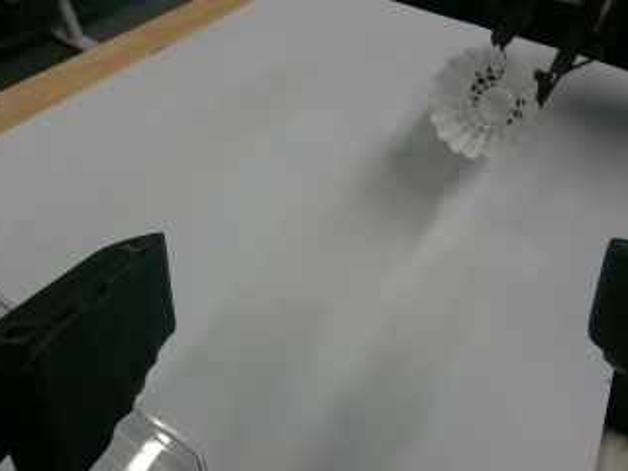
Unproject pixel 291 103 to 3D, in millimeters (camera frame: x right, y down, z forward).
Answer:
(-21, -129, 417)

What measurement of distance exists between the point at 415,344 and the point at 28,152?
0.344 m

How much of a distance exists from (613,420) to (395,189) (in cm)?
21.3

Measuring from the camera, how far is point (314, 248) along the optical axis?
1.004 ft

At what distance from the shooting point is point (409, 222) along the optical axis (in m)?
0.322

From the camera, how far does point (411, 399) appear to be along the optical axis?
0.240 metres

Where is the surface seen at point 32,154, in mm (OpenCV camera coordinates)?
(-231, -67, 364)

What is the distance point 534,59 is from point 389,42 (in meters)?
0.172

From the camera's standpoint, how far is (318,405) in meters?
0.238

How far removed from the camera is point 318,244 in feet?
1.012

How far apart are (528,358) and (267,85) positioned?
13.44 inches

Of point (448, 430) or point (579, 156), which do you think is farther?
point (579, 156)

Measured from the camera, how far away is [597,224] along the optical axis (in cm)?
32.6

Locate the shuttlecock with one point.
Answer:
(481,104)

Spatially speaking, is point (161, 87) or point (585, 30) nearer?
point (585, 30)

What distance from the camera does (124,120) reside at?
1.293 ft

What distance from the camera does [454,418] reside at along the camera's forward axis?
233 millimetres

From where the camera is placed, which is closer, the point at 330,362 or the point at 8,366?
the point at 8,366
